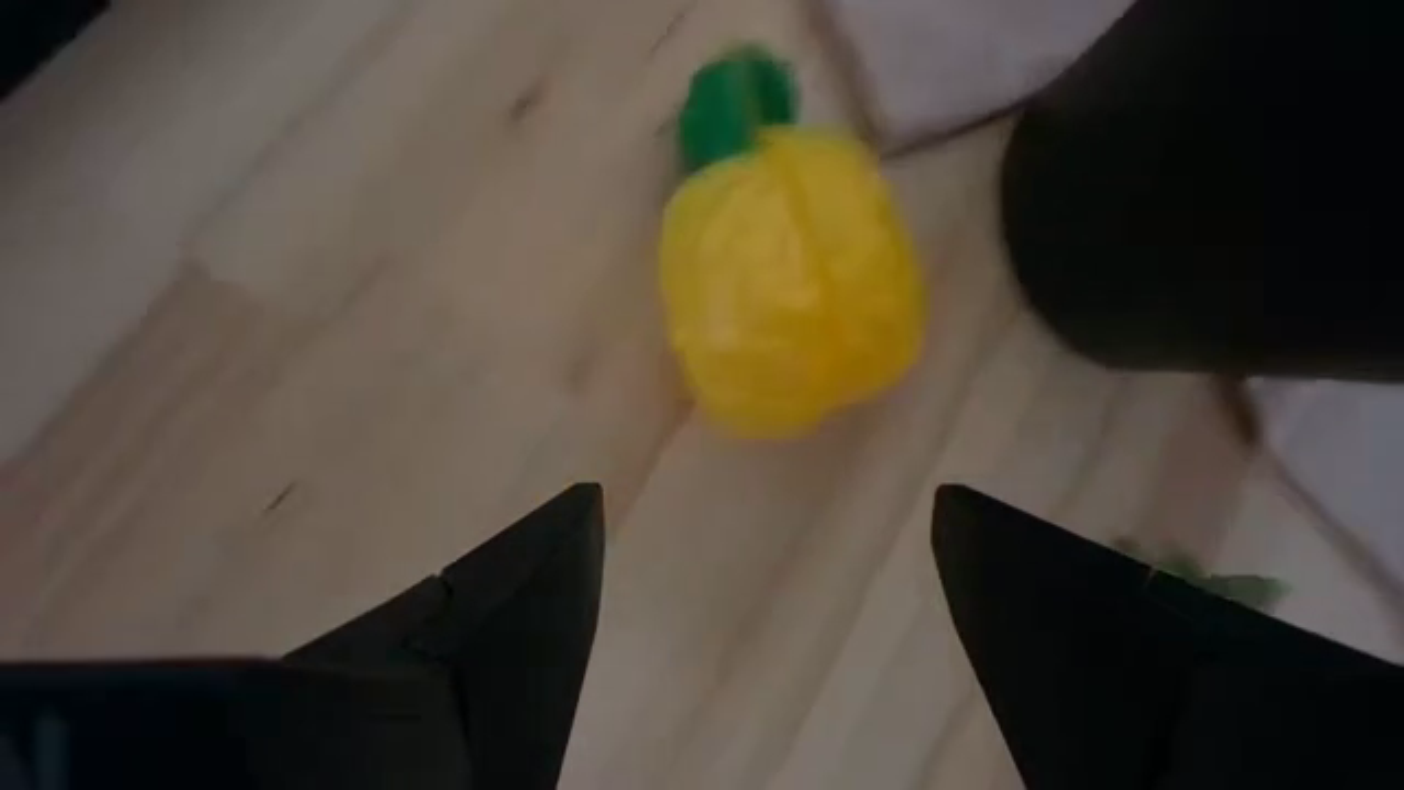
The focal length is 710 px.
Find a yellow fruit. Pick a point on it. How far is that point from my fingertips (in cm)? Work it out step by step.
Where the fingertips would meet: at (773, 526), depth ≈ 11.0 cm
Yellow fruit: at (793, 279), depth ≈ 11.6 cm
Forward = object depth - fingertip depth = 11.6 - 11.0 = 0.6 cm
Right of the fingertips ≈ 0.4 cm
Down from the fingertips ≈ -3.9 cm
Distance = √(forward² + right² + down²) = √(0.6² + 0.4² + (-3.9)²) = 4.0 cm
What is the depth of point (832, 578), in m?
0.157
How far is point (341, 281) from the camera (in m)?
0.131
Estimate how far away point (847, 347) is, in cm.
11.8
